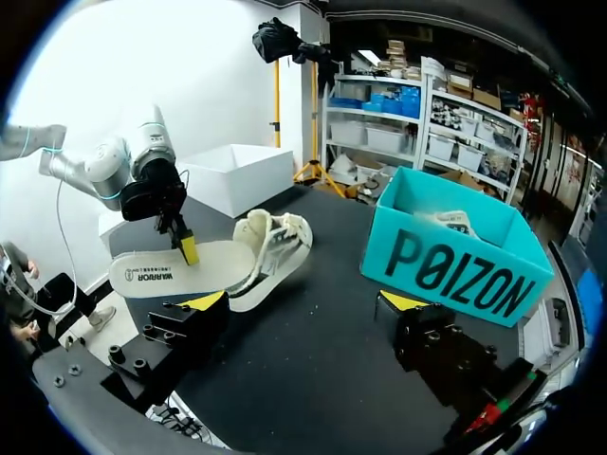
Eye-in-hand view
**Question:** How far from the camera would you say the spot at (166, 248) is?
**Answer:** approximately 43.9 centimetres

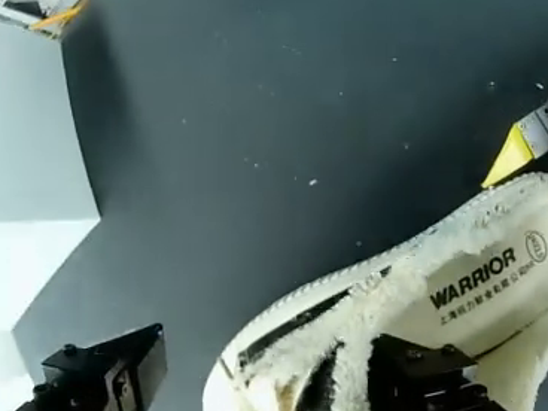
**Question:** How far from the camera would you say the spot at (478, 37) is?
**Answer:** approximately 15.1 centimetres

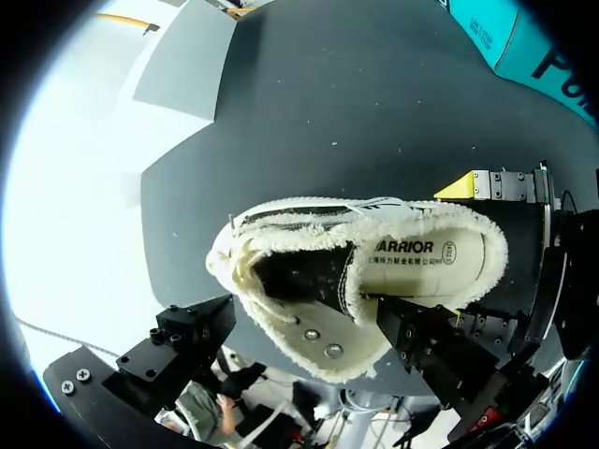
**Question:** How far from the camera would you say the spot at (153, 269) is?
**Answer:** approximately 40.9 centimetres

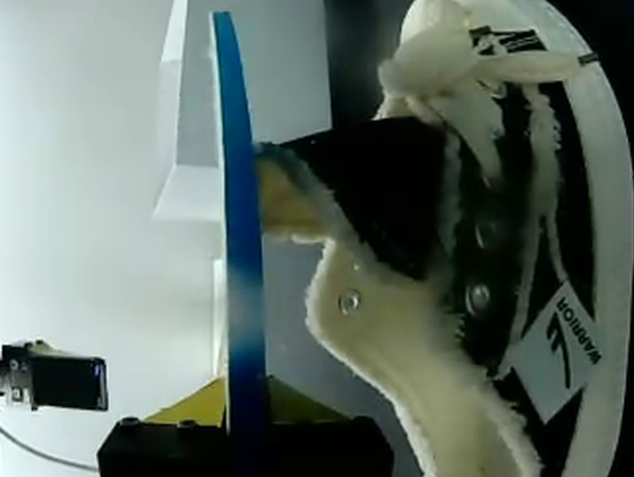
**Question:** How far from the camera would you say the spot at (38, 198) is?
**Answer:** approximately 123.3 centimetres

